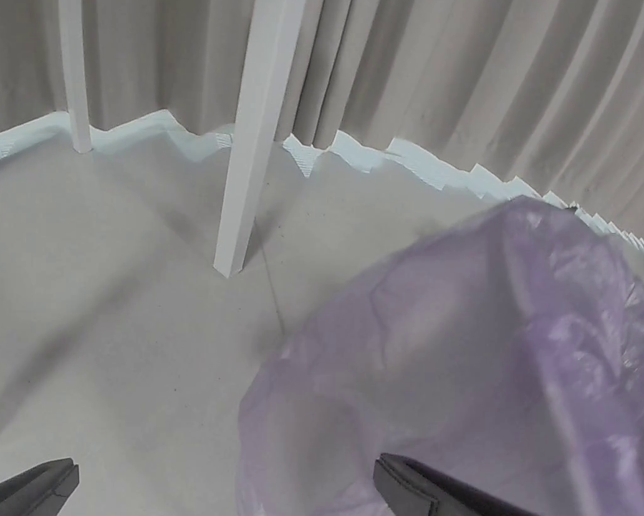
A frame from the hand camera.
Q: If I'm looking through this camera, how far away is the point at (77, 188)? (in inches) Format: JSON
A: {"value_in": 15.2}
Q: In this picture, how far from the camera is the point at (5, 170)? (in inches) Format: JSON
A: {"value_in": 14.3}
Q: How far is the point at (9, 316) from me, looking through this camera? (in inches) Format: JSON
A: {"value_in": 8.8}
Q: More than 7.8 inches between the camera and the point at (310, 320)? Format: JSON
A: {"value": true}
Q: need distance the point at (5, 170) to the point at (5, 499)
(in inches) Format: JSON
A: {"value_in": 23.4}
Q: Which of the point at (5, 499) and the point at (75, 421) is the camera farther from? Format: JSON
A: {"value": "point at (75, 421)"}
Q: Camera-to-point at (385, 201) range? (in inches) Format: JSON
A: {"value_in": 24.9}
